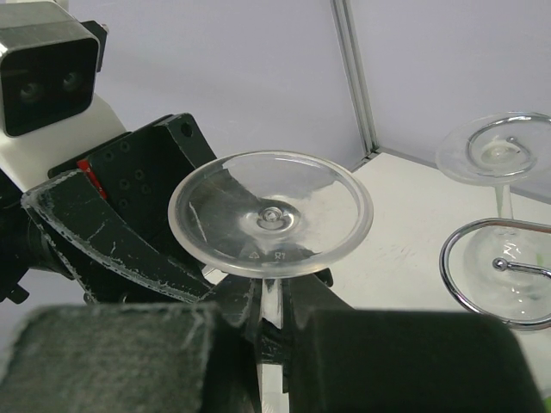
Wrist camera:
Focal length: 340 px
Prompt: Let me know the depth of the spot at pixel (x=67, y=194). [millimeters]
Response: 128mm

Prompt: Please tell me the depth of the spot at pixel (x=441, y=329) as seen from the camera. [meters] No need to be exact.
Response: 0.03m

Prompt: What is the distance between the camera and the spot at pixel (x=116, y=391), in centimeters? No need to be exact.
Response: 3cm

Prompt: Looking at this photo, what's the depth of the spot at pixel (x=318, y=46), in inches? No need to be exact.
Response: 29in

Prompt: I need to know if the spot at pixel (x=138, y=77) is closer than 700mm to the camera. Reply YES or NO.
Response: YES

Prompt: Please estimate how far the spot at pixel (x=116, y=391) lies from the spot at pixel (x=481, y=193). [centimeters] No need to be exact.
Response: 73cm

